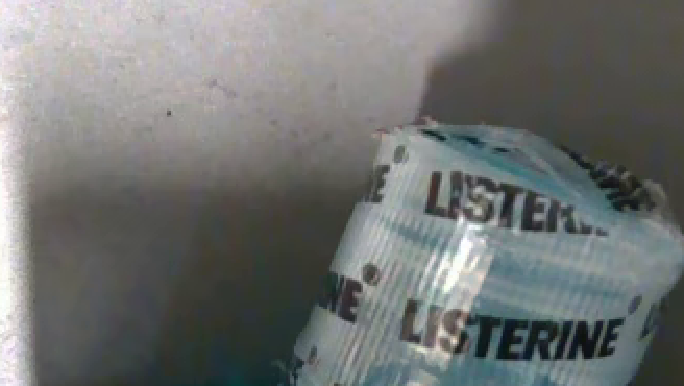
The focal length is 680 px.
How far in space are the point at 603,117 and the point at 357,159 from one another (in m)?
0.032

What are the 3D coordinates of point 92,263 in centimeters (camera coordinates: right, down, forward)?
(-3.4, 1.0, 9.3)

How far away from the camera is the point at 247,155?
0.295 ft

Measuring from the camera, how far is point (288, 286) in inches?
3.60

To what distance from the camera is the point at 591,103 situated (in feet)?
0.278

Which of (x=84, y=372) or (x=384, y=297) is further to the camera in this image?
(x=84, y=372)

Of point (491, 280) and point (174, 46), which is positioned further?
point (174, 46)

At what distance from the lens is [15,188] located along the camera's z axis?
0.305 ft

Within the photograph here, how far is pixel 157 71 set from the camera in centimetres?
9.0

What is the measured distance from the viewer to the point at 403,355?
6.8cm

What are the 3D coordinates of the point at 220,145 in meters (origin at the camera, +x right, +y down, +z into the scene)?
(-0.016, -0.006, 0.090)

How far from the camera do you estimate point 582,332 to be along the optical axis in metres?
0.067

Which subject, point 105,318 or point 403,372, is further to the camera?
point 105,318

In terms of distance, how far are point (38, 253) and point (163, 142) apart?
2.4cm

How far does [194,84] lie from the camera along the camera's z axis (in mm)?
89

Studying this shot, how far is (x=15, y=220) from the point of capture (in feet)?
0.307

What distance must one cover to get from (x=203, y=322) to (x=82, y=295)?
0.017 metres

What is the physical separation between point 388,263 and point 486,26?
34 millimetres

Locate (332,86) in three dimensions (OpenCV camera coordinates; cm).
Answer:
(-0.1, -1.3, 8.8)
